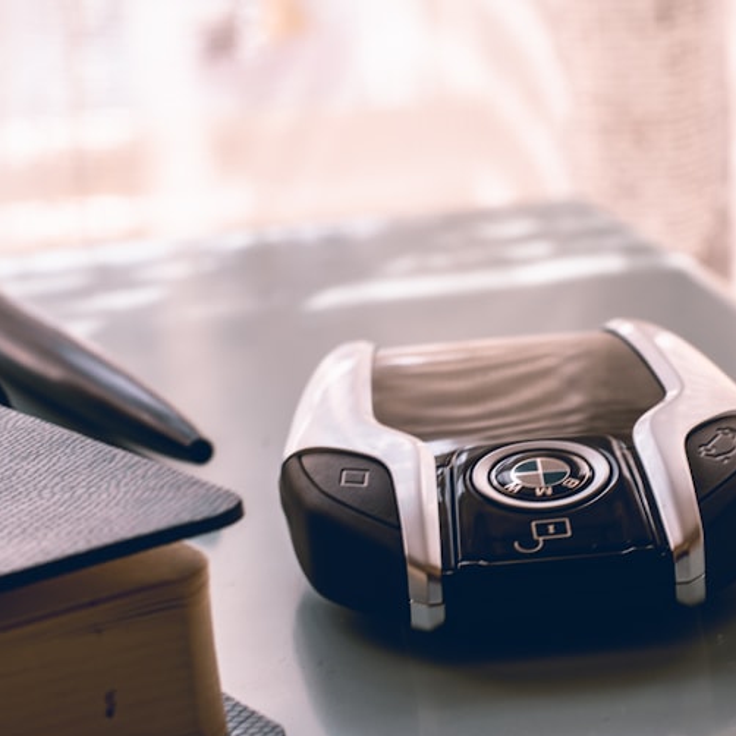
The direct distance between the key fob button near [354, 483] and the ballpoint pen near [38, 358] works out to 10.2 cm.
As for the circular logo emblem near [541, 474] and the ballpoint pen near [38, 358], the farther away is the ballpoint pen.
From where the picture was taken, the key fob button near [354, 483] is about 26.3 cm away.
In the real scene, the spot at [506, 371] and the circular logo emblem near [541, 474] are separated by 4.1 cm, point to point.
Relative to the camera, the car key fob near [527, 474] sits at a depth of 26.3 cm.
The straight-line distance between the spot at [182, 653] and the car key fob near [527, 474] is 5.1 cm.
